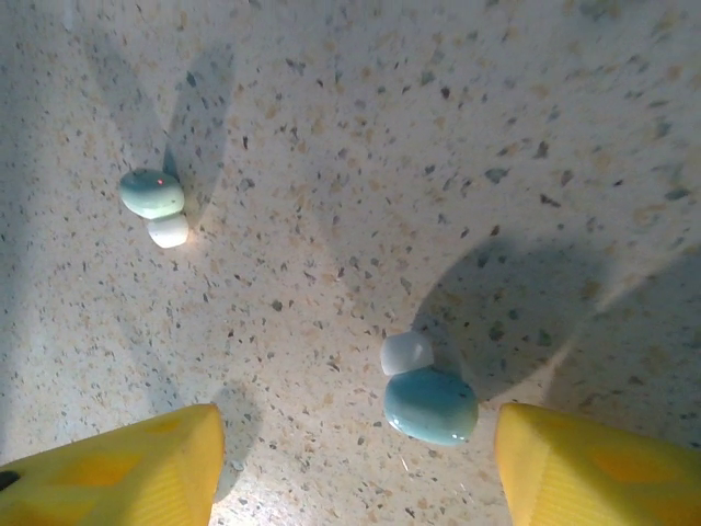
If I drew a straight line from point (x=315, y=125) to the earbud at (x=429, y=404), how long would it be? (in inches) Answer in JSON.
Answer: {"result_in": 2.9}
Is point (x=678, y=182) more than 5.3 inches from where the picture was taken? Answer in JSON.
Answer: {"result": false}
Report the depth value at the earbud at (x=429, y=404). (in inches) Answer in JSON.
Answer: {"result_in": 3.8}
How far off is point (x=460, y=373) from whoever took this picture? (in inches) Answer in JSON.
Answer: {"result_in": 4.0}
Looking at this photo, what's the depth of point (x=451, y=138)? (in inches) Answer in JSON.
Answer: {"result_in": 3.7}
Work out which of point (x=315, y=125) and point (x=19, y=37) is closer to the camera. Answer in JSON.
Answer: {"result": "point (x=315, y=125)"}
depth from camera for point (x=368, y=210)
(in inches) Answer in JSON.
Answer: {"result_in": 4.2}
